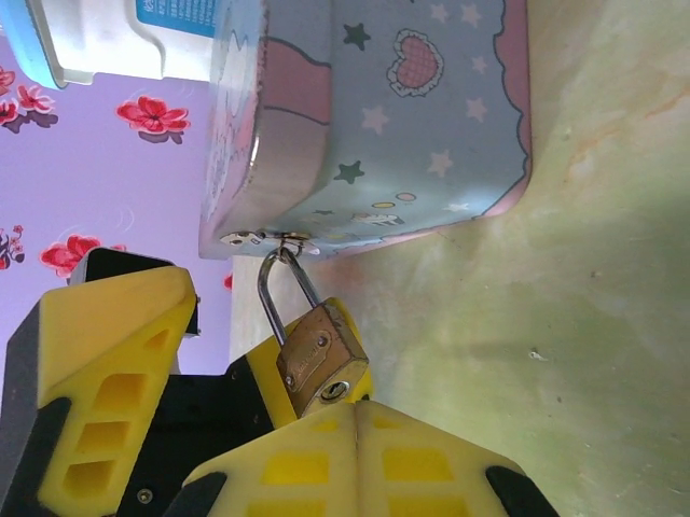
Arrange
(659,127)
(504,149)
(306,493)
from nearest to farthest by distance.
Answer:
(306,493) → (659,127) → (504,149)

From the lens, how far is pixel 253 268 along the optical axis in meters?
0.488

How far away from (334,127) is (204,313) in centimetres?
67.9

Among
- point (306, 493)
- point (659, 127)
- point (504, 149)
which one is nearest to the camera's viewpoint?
point (306, 493)

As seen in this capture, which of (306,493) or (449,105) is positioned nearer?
(306,493)

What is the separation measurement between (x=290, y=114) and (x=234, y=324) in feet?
1.843

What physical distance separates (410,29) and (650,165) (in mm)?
59

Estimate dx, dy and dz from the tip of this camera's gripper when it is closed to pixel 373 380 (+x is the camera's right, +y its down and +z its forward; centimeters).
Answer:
(1.0, 1.9, 9.8)

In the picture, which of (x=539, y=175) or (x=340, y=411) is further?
(x=539, y=175)

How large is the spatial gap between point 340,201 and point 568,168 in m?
0.057

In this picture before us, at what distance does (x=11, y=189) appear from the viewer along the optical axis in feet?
2.102

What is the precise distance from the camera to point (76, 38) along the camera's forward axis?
24.5 cm

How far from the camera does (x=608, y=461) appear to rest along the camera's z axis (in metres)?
0.088

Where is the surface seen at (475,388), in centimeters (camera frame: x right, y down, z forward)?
(3.9, 3.9, 12.7)

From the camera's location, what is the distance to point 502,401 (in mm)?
117

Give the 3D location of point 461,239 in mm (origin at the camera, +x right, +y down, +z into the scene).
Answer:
(38, -6, 138)

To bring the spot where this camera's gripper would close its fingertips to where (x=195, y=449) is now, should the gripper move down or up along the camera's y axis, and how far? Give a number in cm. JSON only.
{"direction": "down", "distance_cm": 3.7}

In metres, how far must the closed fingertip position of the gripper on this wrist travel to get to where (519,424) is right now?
0.048

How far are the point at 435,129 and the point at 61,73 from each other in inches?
10.83

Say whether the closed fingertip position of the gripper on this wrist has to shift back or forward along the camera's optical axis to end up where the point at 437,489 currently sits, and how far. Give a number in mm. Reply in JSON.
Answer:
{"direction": "back", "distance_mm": 34}

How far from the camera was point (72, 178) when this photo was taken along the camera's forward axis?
0.676 meters

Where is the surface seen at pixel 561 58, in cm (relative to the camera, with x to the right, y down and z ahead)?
(5.4, -5.1, 10.6)

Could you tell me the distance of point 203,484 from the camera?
61 mm

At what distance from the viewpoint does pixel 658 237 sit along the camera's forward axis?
0.267 feet

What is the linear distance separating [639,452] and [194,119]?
82.7cm

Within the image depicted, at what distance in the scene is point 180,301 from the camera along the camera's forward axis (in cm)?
10.2
